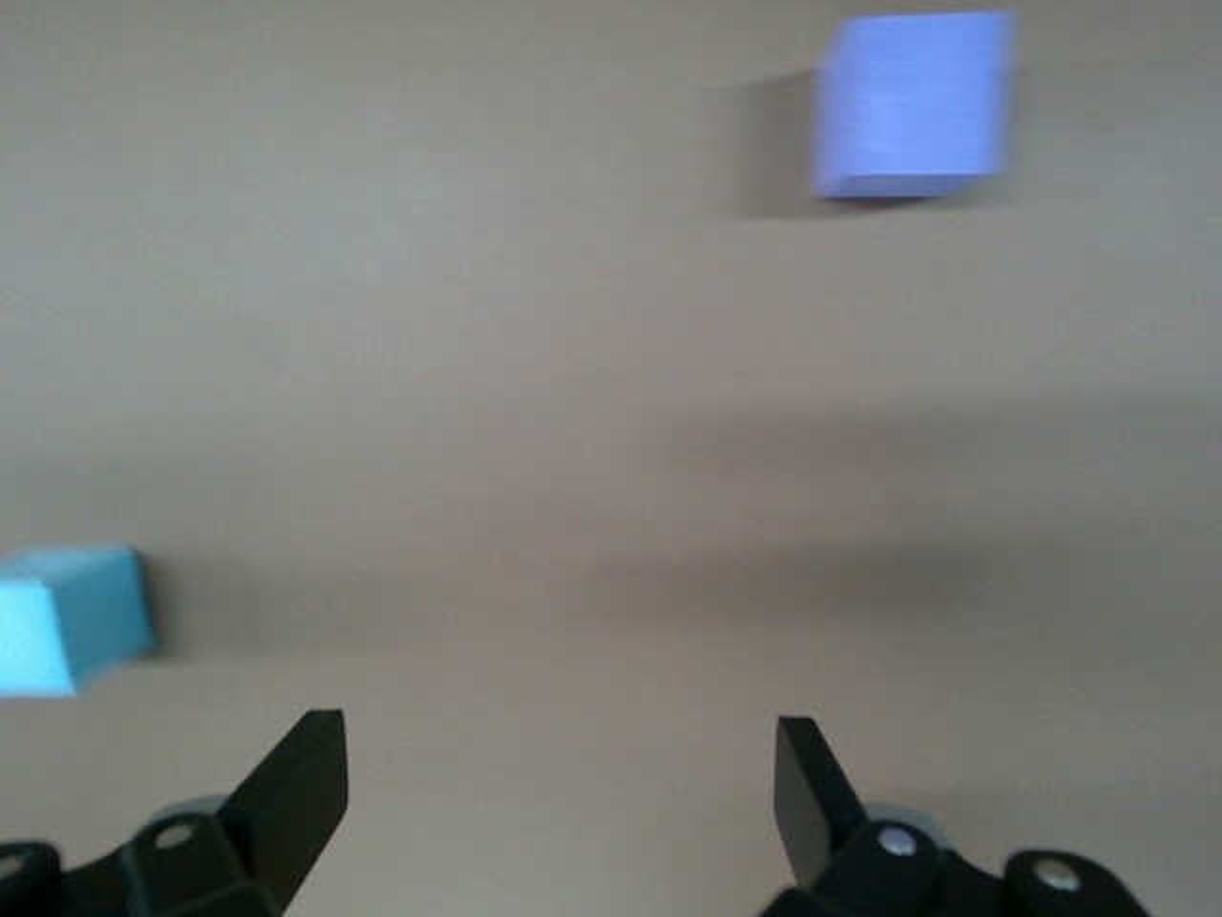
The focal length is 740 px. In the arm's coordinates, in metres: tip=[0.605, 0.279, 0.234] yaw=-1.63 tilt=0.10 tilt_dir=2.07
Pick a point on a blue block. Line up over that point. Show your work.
Blue block: pixel (73, 610)
Spot straight below the gripper: (629, 499)
Offset right in the picture ≈ -0.286 m
Offset up in the picture ≈ -0.049 m
Picture right, in the arm's axes = (cos(yaw), sin(yaw)) = (cos(-1.63), sin(-1.63)) = (-0.059, -0.998)
Picture up, in the arm's axes = (-sin(yaw), cos(yaw)) = (0.998, -0.059)
Move = offset right * picture right + offset up * picture up = -0.286 * (-0.059, -0.998) + (-0.049) * (0.998, -0.059) = (-0.032, 0.288) m
Target = tip + move = (0.605, 0.279) + (-0.032, 0.288) = (0.573, 0.567) m
Length of the move = sqrt((-0.032)^2 + 0.288^2) = 0.290 m
Lined up before the move (within 0.02 m)? 0.290 >= 0.02, so no
